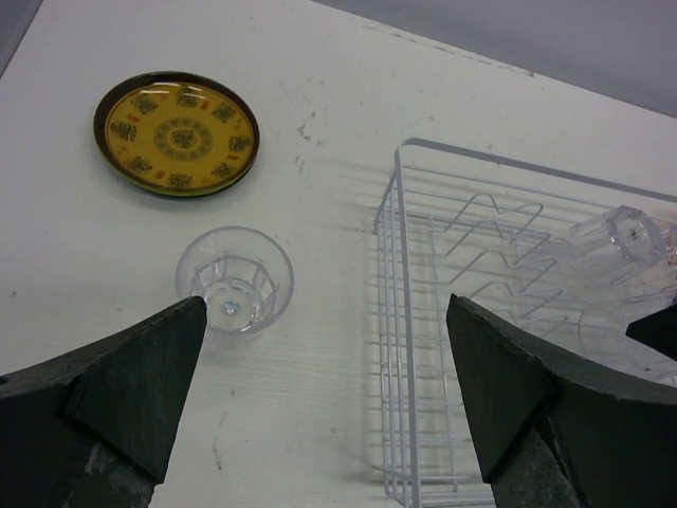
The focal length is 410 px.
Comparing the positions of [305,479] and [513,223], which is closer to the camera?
[305,479]

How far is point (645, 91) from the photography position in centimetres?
71.7

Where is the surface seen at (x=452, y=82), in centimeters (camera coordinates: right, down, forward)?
(15.5, -25.3, 59.3)

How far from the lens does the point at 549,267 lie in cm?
50.1

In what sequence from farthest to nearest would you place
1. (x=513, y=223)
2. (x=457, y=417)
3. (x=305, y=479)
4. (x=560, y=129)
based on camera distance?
1. (x=560, y=129)
2. (x=513, y=223)
3. (x=457, y=417)
4. (x=305, y=479)

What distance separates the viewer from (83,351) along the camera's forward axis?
0.095 metres

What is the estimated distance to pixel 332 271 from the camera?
42.0 centimetres

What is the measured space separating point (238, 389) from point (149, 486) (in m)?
0.253

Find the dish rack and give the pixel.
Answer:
(394, 212)

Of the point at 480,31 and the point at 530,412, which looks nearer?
the point at 530,412

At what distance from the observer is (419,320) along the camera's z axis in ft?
1.400

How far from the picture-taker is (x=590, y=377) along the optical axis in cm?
7.5

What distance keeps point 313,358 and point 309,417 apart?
2.03 inches

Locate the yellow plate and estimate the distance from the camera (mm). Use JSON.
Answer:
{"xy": [176, 132], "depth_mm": 415}

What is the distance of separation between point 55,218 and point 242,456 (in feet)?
0.866

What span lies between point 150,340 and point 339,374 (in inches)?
11.37

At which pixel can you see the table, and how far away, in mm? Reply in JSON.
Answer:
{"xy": [85, 243], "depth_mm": 361}

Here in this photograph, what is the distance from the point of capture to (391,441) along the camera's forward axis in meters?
0.368

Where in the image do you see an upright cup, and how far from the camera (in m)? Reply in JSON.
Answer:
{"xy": [233, 280], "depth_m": 0.386}

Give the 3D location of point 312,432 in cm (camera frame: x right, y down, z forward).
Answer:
(-2.8, 15.1, 35.5)

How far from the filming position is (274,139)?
0.463 metres
